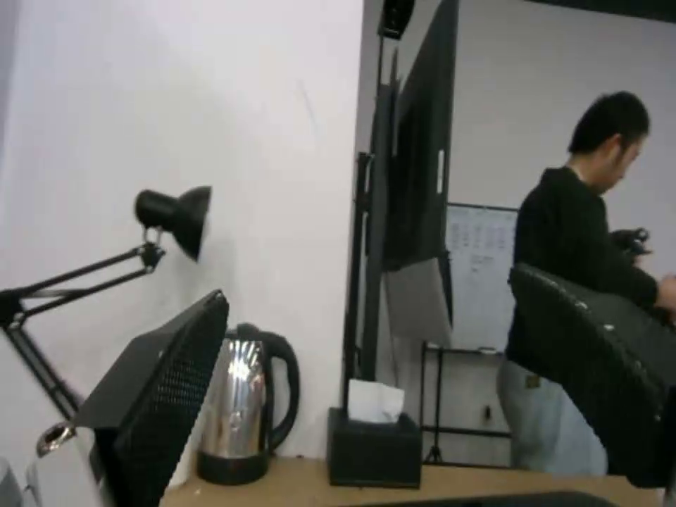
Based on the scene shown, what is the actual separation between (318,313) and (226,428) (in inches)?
10.93

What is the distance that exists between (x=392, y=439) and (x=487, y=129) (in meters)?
2.594

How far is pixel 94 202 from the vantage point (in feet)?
2.515

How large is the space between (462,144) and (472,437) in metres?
1.780

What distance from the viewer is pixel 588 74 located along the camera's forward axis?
2.881 metres

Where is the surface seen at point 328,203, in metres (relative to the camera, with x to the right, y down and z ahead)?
(-0.021, -0.105, 0.827)

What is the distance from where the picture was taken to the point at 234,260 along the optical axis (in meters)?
0.799

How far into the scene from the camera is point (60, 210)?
757 mm

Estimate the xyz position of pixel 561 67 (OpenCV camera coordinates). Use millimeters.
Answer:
(1891, -1234, 2860)

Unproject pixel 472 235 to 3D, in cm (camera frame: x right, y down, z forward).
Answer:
(102.3, -14.8, 258.7)

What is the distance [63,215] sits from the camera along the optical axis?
75.7cm

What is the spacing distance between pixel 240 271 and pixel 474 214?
7.248 ft

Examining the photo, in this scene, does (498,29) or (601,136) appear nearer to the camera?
(601,136)

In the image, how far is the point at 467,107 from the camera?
279.0cm

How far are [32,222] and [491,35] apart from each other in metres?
3.154

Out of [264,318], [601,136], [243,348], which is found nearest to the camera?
[243,348]

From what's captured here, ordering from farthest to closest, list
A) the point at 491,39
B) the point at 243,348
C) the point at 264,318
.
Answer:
1. the point at 491,39
2. the point at 264,318
3. the point at 243,348

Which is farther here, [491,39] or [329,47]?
[491,39]

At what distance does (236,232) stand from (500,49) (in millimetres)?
2875

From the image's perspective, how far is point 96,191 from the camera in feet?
2.522

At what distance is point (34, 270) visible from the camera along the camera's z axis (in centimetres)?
74.9

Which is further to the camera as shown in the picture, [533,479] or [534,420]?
[534,420]

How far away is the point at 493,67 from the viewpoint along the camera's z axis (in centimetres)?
281.8
